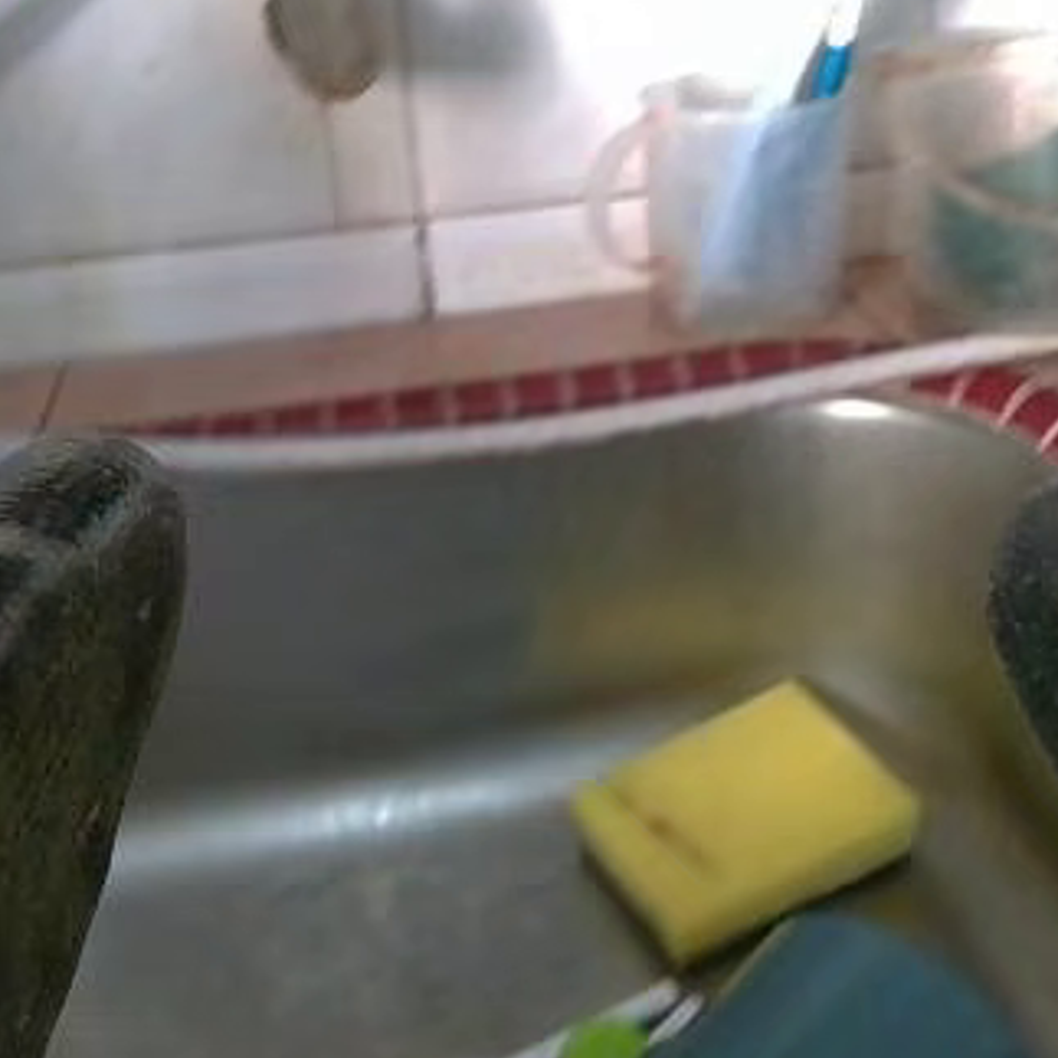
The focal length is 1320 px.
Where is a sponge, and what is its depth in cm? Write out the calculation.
Location: (764, 807)
Edge pixels: (617, 882), (871, 755)
Span in pixels = √((871 - 617)² + (882 - 755)²) = 284 px
Physical span ≈ 9.6 cm
Depth = focal length · physical span / span in pixels = 1320 · 9.6 / 284 = 44.6 cm
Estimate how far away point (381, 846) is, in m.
0.452
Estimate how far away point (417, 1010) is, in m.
0.402
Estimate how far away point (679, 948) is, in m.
0.398
